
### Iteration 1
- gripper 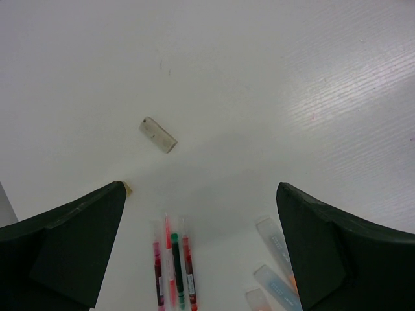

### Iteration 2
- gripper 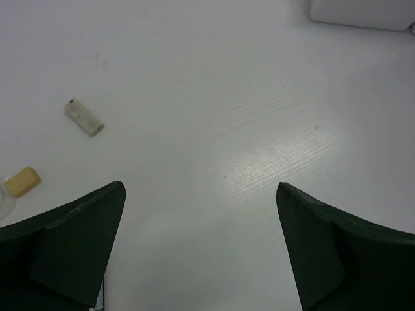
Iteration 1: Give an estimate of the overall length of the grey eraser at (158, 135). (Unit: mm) I'd put the grey eraser at (158, 135) at 56 mm.
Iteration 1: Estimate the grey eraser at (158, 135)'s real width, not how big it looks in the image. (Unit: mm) Around 24 mm, I'd say.
